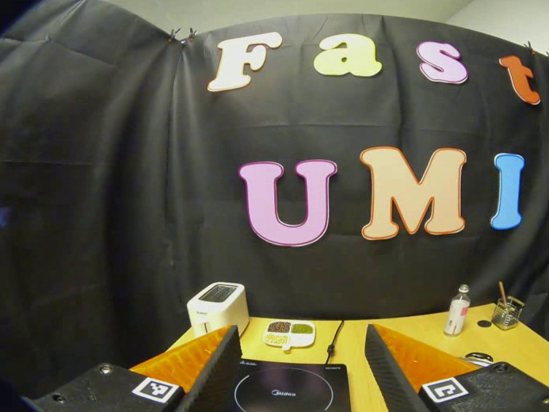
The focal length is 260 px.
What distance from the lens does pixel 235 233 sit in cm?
80.9

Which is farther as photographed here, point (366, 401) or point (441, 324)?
point (441, 324)

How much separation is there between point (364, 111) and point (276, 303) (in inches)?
29.88

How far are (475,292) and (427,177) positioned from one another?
51.0 cm

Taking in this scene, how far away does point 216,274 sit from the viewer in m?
0.834

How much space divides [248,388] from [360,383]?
0.834ft

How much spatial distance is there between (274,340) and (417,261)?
1.679ft

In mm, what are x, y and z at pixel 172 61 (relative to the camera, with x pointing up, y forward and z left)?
(704, 861, 463)

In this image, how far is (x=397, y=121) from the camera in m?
0.665

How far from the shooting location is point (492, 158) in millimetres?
576

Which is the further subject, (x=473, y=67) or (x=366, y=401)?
(x=473, y=67)

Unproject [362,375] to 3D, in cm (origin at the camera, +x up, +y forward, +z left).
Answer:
(-45.8, 44.8, -19.5)

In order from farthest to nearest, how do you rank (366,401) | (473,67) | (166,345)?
1. (166,345)
2. (473,67)
3. (366,401)

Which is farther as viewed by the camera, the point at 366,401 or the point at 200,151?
the point at 200,151

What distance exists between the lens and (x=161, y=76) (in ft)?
2.688

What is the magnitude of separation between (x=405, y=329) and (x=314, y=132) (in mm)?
746

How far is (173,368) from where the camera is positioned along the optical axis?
8.7 centimetres

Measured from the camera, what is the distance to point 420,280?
673 mm

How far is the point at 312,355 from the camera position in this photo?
56.1cm

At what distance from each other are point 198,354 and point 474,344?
2.481 feet

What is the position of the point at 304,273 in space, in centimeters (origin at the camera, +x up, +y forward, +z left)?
(-23.9, 75.7, -9.1)

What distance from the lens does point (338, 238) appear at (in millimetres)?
725

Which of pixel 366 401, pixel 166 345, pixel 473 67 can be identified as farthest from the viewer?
pixel 166 345
